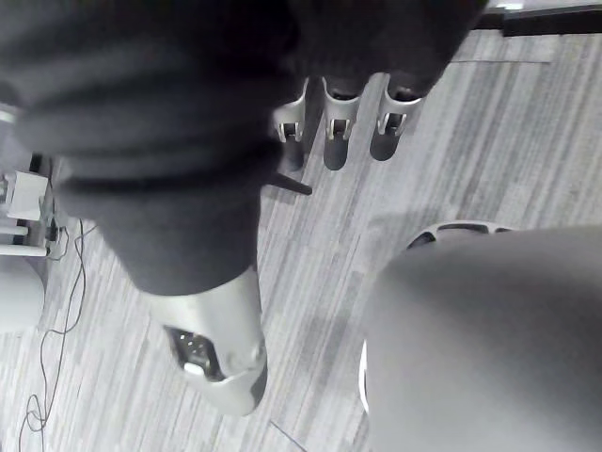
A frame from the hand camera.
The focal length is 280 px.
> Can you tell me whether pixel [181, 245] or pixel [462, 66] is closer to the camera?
pixel [181, 245]
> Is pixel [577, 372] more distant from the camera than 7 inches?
no
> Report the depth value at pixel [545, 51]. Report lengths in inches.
21.8 inches
